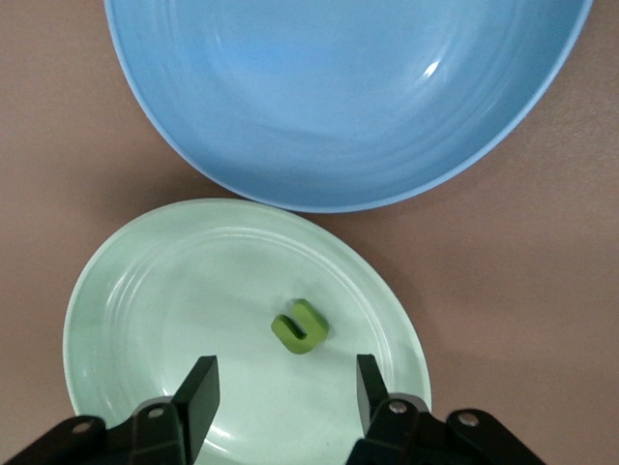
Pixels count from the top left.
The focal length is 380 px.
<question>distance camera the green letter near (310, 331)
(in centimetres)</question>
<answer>19.6 cm</answer>
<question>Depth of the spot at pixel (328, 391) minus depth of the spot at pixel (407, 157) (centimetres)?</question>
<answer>3.8 cm</answer>
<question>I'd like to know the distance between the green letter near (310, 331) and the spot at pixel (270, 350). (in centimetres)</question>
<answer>3.2 cm</answer>
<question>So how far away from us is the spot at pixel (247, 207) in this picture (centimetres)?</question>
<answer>17.3 cm</answer>
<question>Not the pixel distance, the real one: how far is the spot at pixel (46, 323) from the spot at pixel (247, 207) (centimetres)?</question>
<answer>17.8 cm</answer>
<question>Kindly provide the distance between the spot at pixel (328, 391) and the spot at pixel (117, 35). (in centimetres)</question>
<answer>20.9 cm</answer>
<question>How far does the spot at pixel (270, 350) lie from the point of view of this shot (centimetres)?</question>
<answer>21.2 cm</answer>
